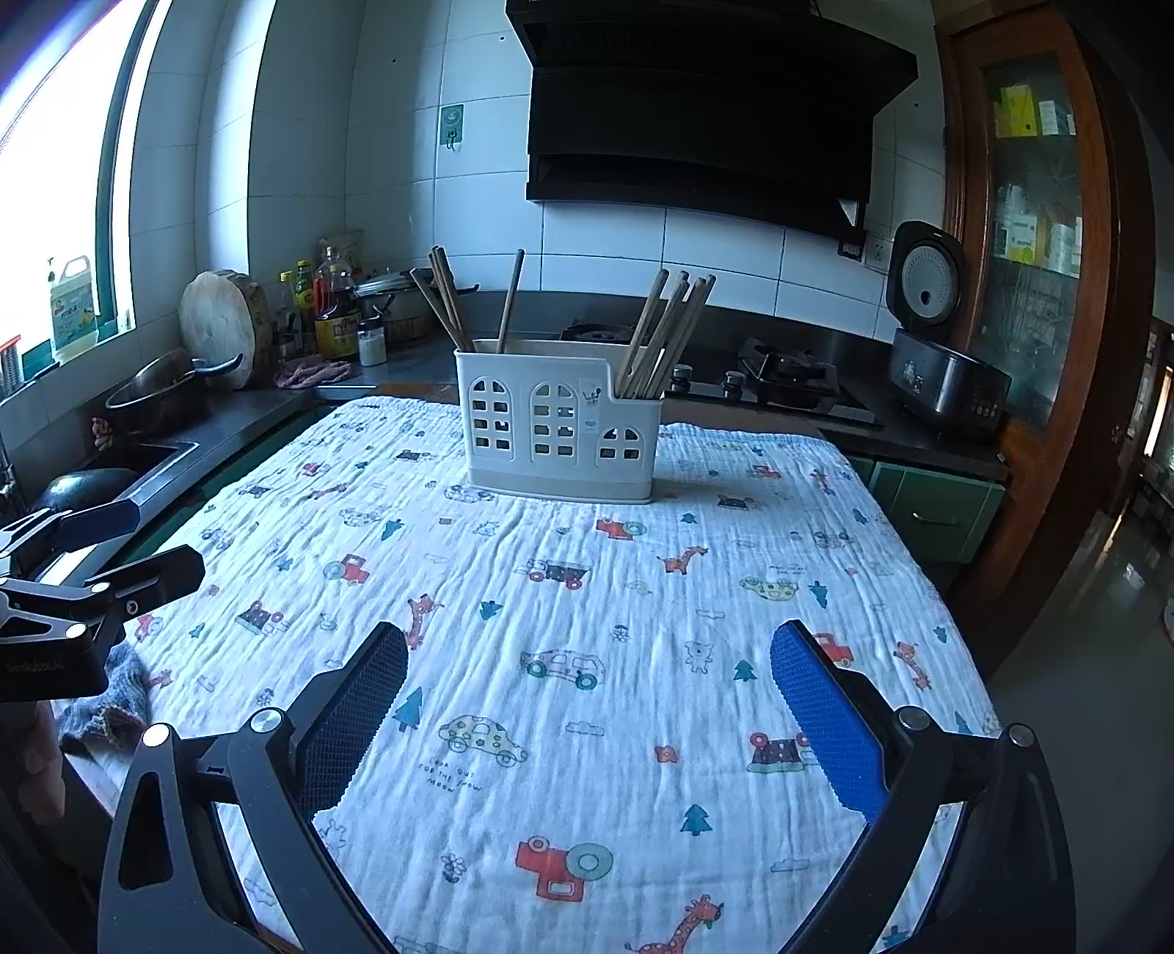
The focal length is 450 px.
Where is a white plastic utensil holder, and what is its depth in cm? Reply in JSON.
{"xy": [548, 428], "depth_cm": 41.3}
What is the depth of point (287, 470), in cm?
48.1
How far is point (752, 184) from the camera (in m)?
0.884
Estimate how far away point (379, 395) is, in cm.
71.7
